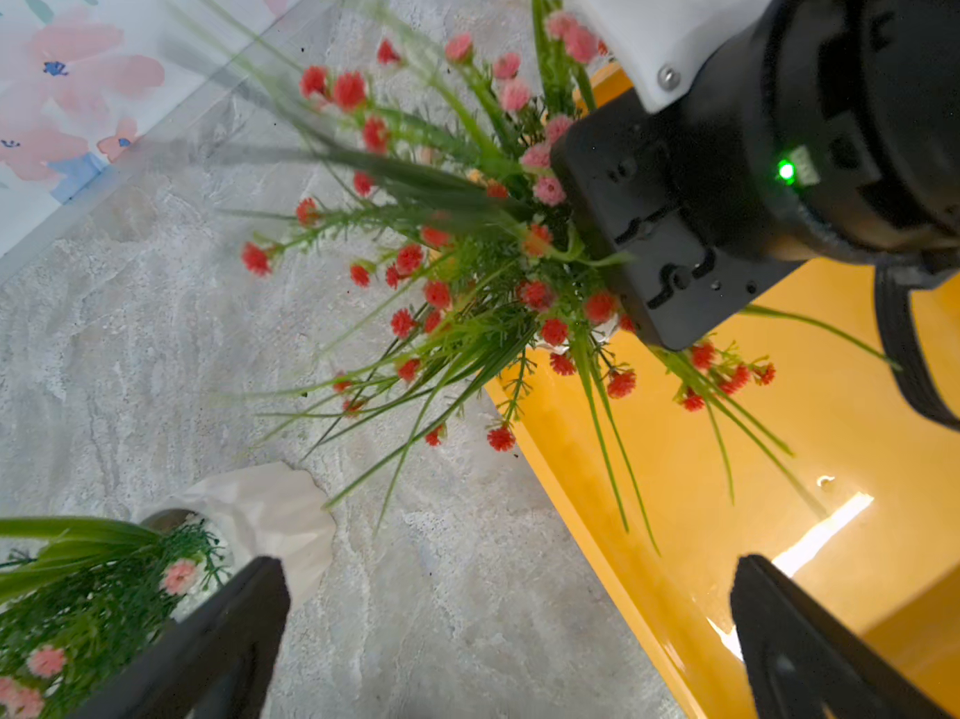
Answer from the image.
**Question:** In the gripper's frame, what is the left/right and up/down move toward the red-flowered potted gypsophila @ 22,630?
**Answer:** You'd move 0.173 m to the left and 0.081 m down.

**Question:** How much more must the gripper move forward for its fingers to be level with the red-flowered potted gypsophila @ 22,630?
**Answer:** About 0.037 m.

